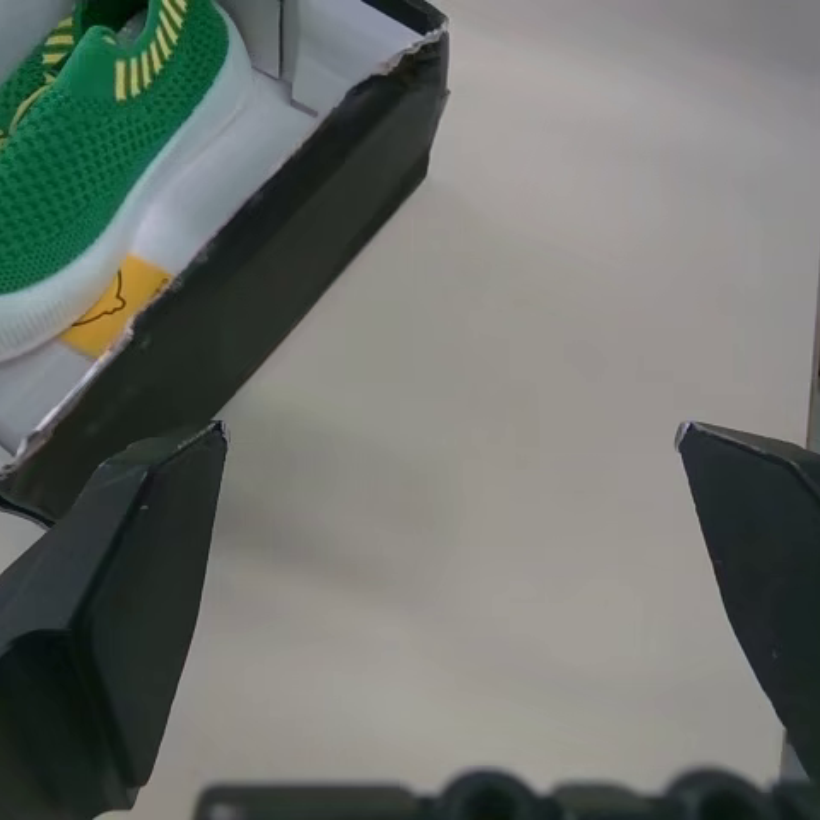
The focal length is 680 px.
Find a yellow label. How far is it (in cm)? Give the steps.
Pixel: (139, 281)
Edge pixels: (75, 349), (152, 264)
Apparent size = sqrt((152 - 75)^2 + (349 - 264)^2) = 115 px
Real size ≈ 3.6 cm
Depth = focal length * real size / apparent size = 680 * 3.6 / 115 = 21.3 cm
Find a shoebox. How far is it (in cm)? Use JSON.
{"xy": [253, 226], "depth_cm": 15.8}
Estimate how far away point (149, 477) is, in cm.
7.5
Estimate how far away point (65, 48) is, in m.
0.211
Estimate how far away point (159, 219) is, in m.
0.219
